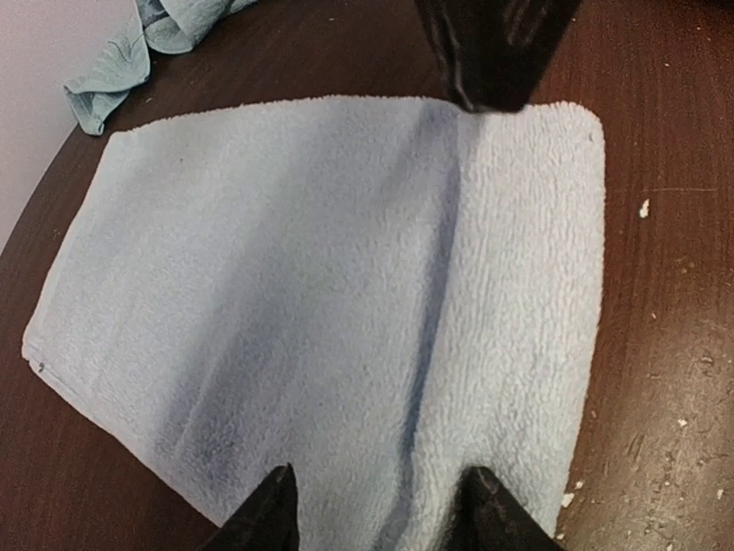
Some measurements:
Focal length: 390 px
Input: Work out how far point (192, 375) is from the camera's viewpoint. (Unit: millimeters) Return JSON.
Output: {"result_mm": 134}
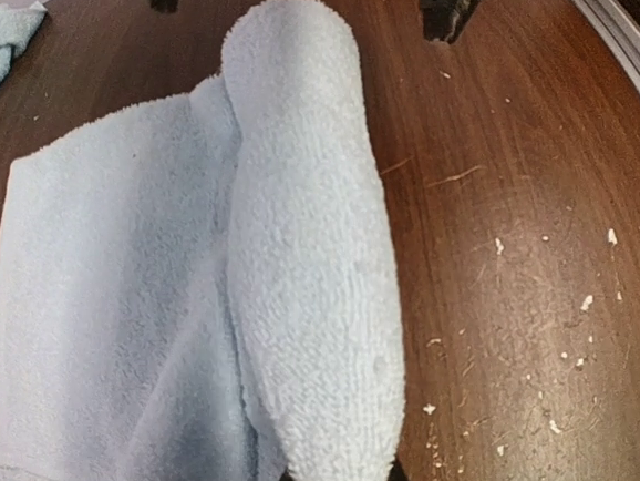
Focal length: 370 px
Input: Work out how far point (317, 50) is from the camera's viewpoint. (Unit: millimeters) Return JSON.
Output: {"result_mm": 101}
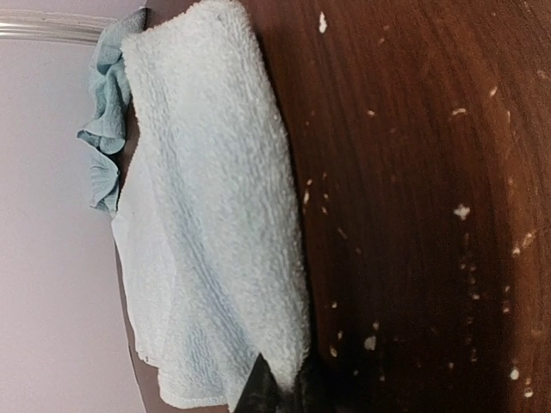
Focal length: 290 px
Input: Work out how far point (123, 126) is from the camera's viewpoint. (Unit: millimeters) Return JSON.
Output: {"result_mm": 351}
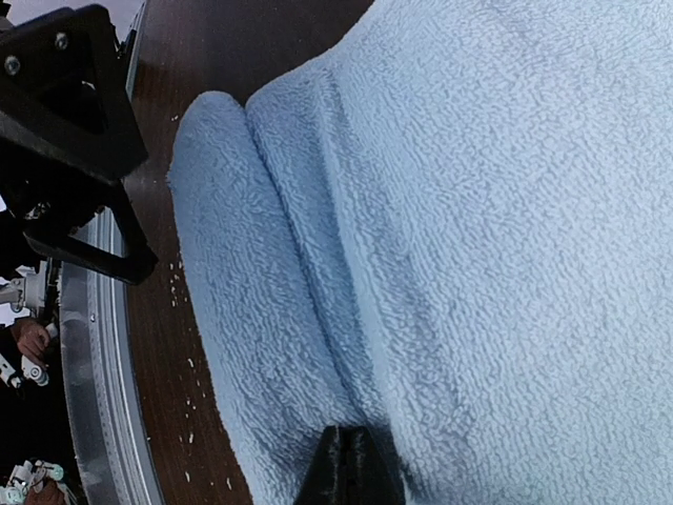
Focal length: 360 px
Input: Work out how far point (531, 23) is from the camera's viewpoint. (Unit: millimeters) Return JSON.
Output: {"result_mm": 67}
